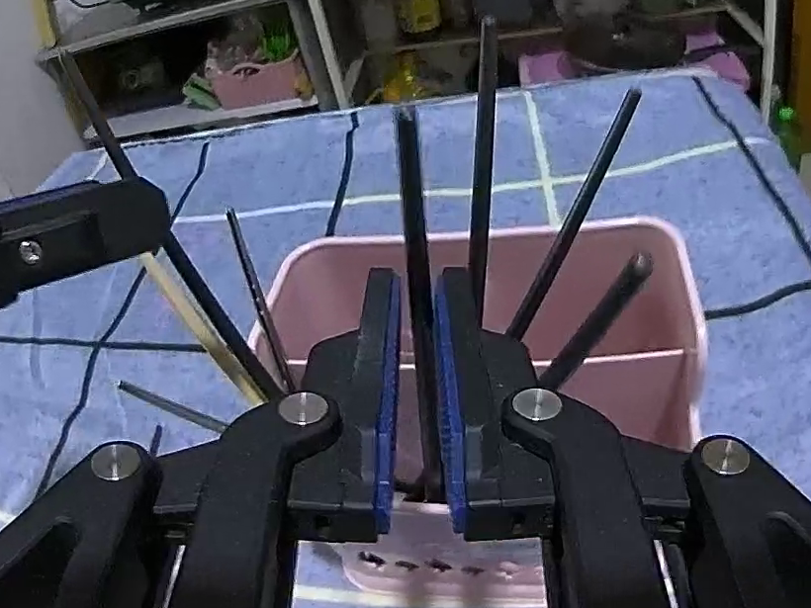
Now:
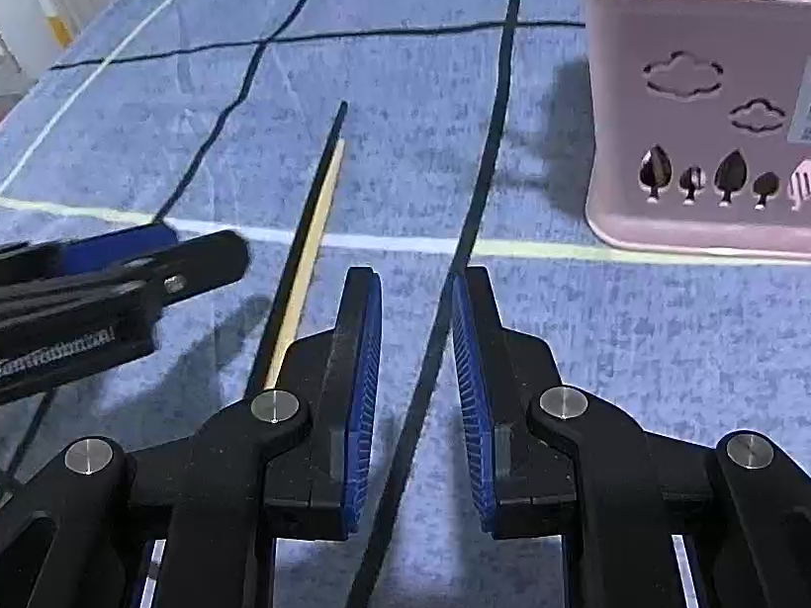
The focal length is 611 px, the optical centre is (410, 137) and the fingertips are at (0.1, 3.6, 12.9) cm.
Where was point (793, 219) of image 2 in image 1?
[511, 581]
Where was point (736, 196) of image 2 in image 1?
[449, 572]
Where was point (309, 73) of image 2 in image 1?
[133, 385]
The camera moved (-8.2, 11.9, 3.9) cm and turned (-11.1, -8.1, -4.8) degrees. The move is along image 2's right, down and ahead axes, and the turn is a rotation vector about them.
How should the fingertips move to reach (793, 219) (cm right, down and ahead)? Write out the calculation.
Match in image 1: (511, 581)
Lens distortion: too large to triangulate
Estimated depth ~ 19.2 cm
Right of the camera ~ 14.2 cm
Down from the camera ~ 3.0 cm
Offset = (right, down, depth) - fingertips = (14.2, 3.0, 19.2) - (0.1, 3.6, 12.9) = (14.1, -0.6, 6.3) cm
Would the fingertips close on that exact spot? no
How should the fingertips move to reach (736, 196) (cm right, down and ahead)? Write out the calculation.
Match in image 1: (449, 572)
Lens distortion: too large to triangulate
Estimated depth ~ 19.5 cm
Right of the camera ~ 11.6 cm
Down from the camera ~ 2.1 cm
Offset = (right, down, depth) - fingertips = (11.6, 2.1, 19.5) - (0.1, 3.6, 12.9) = (11.5, -1.5, 6.6) cm
Would the fingertips close on that exact spot? no
